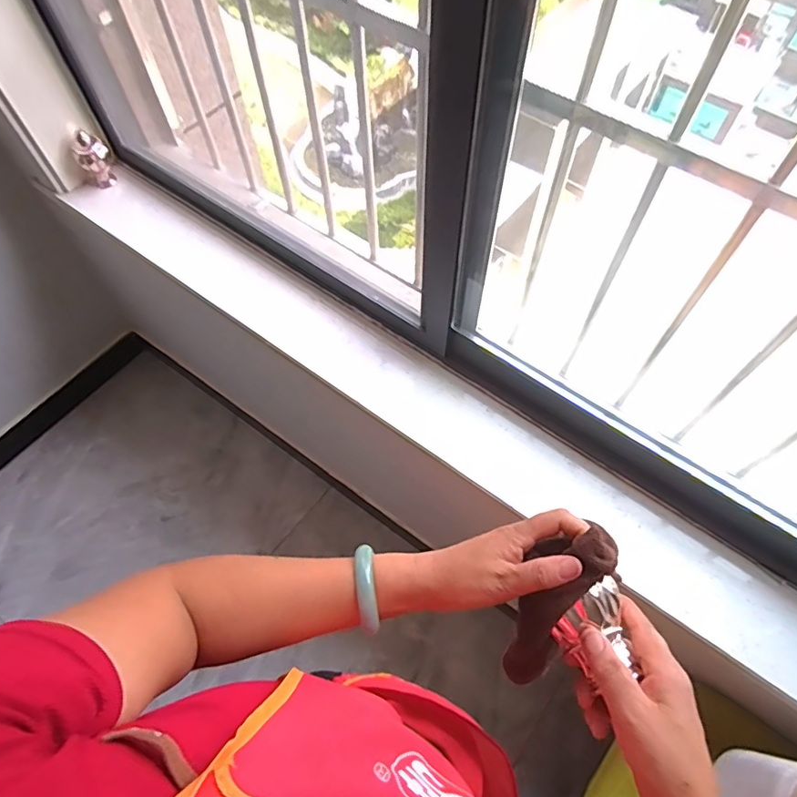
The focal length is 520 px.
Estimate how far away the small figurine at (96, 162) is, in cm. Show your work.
Endpoints: (76, 129), (111, 187)
Physical size ≈ 13.3 cm
Size in pixels = √((111 − 76)² + (187 − 129)²) = 68 px
Depth = focal length × physical size ÷ size in pixels = 520 × 13.3 ÷ 68 = 101.7 cm
